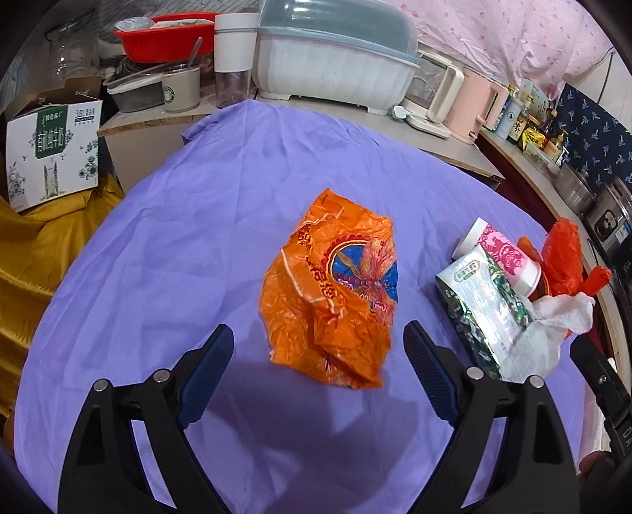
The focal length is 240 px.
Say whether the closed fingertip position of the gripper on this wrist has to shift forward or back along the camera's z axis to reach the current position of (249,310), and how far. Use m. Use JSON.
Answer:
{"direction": "forward", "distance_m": 0.019}

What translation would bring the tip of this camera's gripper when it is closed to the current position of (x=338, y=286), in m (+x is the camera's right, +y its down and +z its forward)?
(0.013, -0.018, 0.009)

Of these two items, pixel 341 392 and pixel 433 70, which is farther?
pixel 433 70

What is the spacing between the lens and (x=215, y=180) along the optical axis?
215mm

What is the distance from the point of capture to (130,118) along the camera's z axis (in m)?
0.358

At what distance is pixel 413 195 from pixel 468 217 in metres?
0.089

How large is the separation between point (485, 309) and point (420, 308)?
5.4 centimetres

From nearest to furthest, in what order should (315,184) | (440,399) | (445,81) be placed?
(440,399), (315,184), (445,81)

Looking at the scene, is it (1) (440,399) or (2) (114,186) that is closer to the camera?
(1) (440,399)

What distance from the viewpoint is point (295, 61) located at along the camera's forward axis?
38.3 centimetres

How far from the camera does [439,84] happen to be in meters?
0.462

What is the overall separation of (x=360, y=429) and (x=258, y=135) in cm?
32.5

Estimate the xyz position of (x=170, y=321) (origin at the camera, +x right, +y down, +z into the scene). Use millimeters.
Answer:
(-96, 42, 134)

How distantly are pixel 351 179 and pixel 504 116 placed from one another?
34.37 inches

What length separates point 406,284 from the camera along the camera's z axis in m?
0.191

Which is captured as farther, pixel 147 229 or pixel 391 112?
pixel 391 112

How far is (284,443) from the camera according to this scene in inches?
4.17

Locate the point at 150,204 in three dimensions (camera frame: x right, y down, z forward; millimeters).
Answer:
(-154, -48, 183)

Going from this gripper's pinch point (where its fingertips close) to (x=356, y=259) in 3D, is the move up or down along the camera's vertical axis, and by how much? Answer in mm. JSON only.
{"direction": "up", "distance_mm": 33}

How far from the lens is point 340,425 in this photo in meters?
0.117

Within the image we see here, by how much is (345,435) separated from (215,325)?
10.4cm

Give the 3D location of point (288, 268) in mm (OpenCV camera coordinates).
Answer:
(-16, 7, 134)

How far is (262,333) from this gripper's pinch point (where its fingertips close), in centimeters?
3.8

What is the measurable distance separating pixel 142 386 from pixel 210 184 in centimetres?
19.5

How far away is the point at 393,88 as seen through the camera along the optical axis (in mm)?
454

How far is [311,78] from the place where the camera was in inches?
16.76

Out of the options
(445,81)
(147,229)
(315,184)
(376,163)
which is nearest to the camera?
(147,229)
